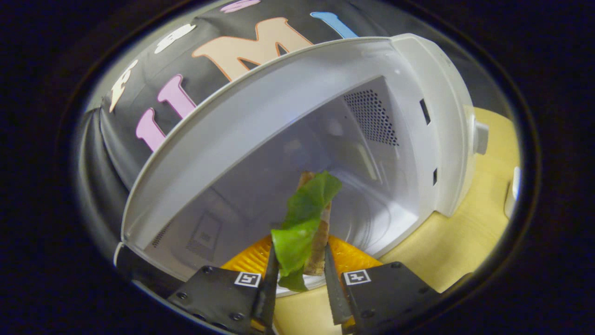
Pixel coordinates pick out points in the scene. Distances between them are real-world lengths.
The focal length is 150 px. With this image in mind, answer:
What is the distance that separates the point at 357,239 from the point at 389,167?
11.5 cm

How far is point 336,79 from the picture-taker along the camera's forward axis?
0.206ft

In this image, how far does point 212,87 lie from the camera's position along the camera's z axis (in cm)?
32.2

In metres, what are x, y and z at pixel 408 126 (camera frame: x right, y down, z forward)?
(0.090, -0.042, 0.089)

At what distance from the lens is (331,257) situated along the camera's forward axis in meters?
0.09

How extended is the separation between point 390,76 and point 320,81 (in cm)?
5.9

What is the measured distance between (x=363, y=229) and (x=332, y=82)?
7.89 inches

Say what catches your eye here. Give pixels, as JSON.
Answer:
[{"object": "knob", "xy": [481, 137]}, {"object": "food", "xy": [304, 218]}, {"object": "white microwave", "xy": [418, 93]}]

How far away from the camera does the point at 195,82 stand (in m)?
0.30

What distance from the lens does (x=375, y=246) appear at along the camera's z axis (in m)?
0.15

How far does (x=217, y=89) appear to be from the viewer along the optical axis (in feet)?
1.08

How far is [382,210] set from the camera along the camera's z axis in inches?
7.30

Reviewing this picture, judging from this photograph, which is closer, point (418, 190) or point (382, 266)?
point (382, 266)

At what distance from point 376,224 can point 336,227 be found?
0.200ft

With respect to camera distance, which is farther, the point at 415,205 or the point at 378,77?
the point at 415,205

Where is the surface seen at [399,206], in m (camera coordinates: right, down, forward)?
(0.147, 0.054, 0.170)

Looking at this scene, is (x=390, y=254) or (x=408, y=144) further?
(x=390, y=254)

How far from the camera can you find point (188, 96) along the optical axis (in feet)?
1.02
